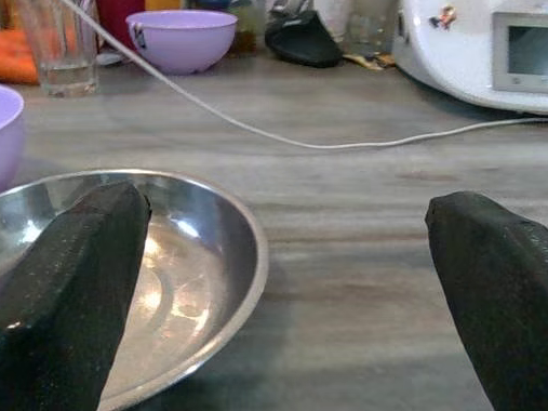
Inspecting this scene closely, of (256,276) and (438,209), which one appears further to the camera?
(256,276)

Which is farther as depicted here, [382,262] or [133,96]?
[133,96]

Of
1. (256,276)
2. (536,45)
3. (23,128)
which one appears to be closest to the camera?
(256,276)

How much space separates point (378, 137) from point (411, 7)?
6.28 inches

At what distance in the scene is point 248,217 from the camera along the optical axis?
0.692ft

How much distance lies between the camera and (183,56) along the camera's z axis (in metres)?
0.518

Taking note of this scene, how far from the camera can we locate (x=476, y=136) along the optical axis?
0.398 m

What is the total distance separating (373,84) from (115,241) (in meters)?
0.502

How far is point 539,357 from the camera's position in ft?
0.220

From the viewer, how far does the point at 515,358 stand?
0.073 m

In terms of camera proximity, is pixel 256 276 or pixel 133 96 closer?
pixel 256 276

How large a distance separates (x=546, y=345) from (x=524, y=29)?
455mm

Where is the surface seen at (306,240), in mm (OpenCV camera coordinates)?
(18, 19, 248)

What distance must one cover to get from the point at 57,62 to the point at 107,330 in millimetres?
449

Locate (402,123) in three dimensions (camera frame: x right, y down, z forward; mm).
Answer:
(122, -78, 418)

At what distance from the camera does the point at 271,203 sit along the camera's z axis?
28.2cm

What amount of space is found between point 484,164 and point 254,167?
0.179 meters

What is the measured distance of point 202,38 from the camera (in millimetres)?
506

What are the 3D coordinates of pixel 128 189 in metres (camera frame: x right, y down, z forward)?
(-0.031, -0.003, 0.092)

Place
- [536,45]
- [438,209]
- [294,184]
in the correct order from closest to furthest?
[438,209] < [294,184] < [536,45]

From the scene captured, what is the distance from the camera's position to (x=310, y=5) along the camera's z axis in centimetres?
60.7

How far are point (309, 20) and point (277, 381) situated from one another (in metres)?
0.516

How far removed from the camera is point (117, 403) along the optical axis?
128mm
